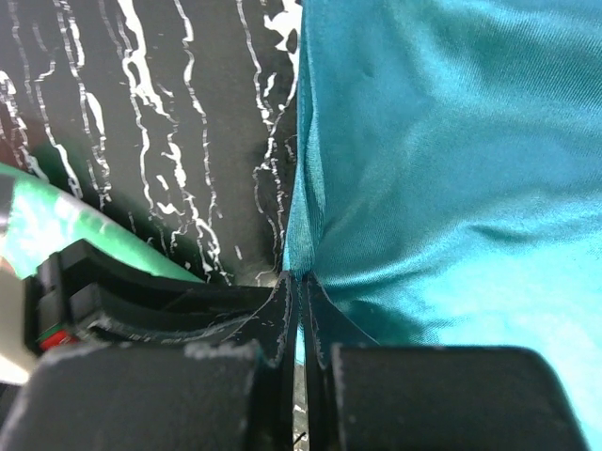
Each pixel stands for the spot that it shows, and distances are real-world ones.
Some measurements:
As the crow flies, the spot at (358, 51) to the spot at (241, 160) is 8.3 centimetres.
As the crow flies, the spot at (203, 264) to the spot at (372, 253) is 13.3 centimetres.
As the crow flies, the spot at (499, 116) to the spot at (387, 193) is 6.0 centimetres.
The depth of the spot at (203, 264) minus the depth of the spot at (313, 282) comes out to 14.0 centimetres.
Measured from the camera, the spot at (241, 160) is 20.2 centimetres away.
